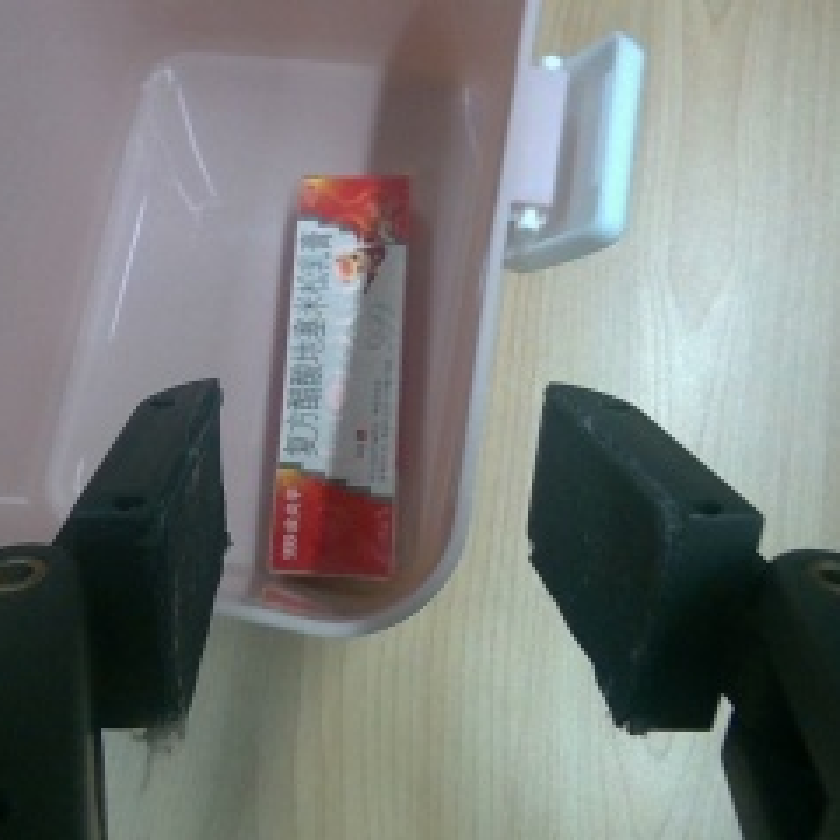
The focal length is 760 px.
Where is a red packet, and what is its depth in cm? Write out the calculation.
Pixel: (351, 267)
Edges: (331, 577), (349, 178)
Size in the image = sqrt((349 - 331)^2 + (577 - 178)^2) = 399 px
Physical size: about 14.1 cm
Depth = focal length * physical size / size in the image = 760 * 14.1 / 399 = 26.9 cm
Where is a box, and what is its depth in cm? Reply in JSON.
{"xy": [50, 257], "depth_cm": 27.2}
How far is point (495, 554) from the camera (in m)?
0.267
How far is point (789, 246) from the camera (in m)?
0.277
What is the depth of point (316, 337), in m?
0.264
